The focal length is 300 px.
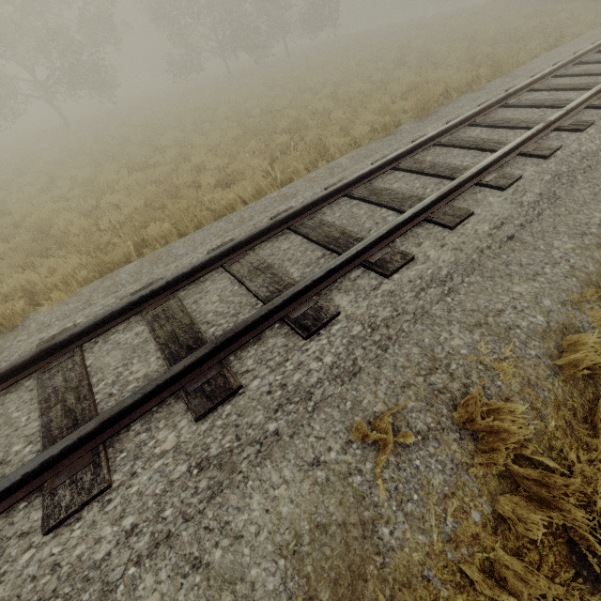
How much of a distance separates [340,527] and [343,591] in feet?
1.01

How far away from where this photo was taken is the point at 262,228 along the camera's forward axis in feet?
14.6

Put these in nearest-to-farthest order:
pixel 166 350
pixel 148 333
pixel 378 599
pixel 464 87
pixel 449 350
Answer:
pixel 378 599, pixel 449 350, pixel 166 350, pixel 148 333, pixel 464 87

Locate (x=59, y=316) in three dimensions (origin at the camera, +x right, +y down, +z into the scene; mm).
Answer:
(-3629, 248, 4527)

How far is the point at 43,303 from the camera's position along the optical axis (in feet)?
17.1

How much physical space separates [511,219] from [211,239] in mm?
4548

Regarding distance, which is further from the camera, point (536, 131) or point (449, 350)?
point (536, 131)

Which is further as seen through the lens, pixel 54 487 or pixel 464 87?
pixel 464 87

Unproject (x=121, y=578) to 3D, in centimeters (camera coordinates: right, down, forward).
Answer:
(-121, 188, 203)

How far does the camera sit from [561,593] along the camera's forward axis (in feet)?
5.78

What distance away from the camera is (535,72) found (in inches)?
328

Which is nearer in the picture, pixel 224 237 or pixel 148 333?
pixel 148 333

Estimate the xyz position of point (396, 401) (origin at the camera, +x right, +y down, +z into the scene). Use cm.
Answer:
(81, 85, 253)

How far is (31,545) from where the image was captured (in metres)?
2.16

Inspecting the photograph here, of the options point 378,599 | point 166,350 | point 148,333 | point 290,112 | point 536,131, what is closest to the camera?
point 378,599

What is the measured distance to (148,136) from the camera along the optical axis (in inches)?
576

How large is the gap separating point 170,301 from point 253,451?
2.28m

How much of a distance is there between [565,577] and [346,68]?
75.7ft

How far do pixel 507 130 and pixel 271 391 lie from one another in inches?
265

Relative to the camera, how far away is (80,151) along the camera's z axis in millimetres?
15633

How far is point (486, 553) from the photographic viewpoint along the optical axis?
204cm

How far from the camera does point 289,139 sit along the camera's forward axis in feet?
30.9
